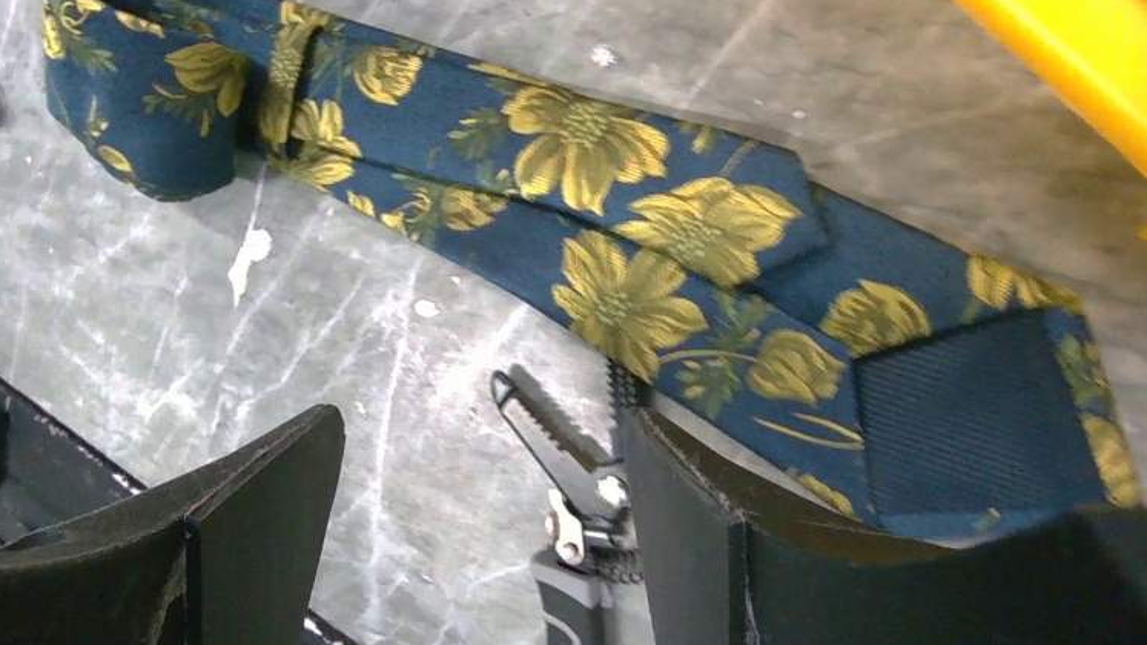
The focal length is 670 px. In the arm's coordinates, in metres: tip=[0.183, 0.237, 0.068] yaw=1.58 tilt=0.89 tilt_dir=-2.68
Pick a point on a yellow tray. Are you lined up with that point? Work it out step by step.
Yellow tray: pixel (1063, 16)
Spot straight below the gripper: (582, 382)
Offset right in the image ≈ 0.098 m
Offset up in the image ≈ 0.070 m
Image right, in the arm's axes = (cos(yaw), sin(yaw)) = (cos(1.58), sin(1.58)) = (-0.009, 1.000)
Image up, in the arm's axes = (-sin(yaw), cos(yaw)) = (-1.000, -0.009)
Move = offset right × image right + offset up × image up = 0.098 × (-0.009, 1.000) + 0.070 × (-1.000, -0.009) = (-0.071, 0.097) m
New position = tip + move = (0.183, 0.237) + (-0.071, 0.097) = (0.112, 0.334) m
Distance to move = √((-0.071)² + 0.097²) = 0.120 m
Lined up (within 0.02 m)? 0.120 ≥ 0.02, so no
